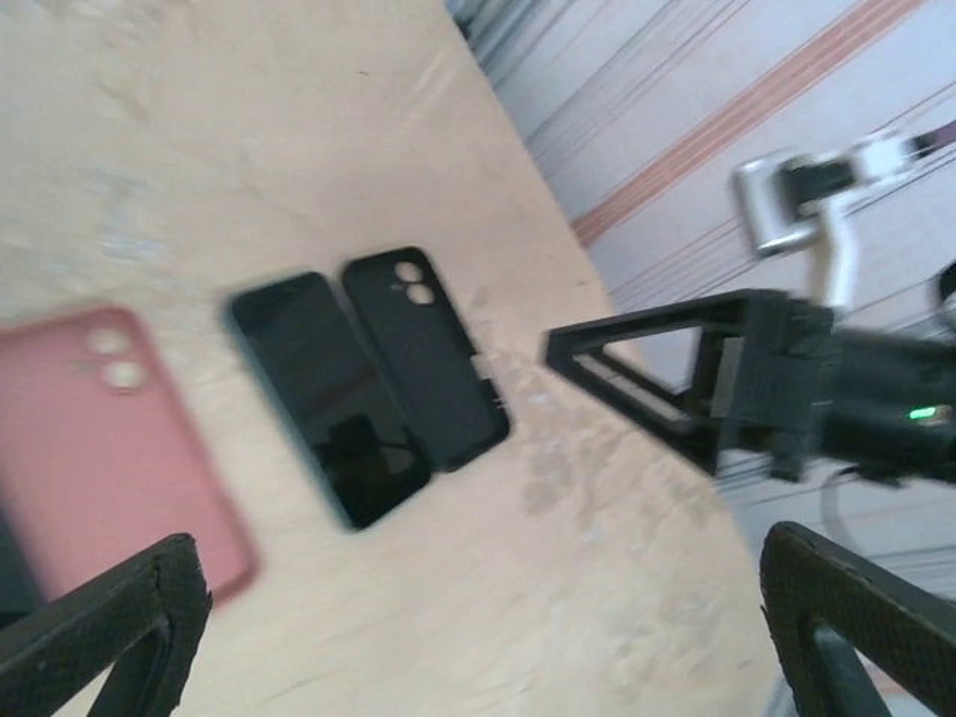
To get the black phone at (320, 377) centred in the shot as soon as possible, should the camera turn right or left? Return JSON.
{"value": "left"}
Would cropping away the right half of this picture keep the black phone in view? Return JSON.
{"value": "yes"}
If you faced the camera, which of your ears, left or right, would be farther from the pink case at (108, 471)? Return JSON.
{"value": "left"}
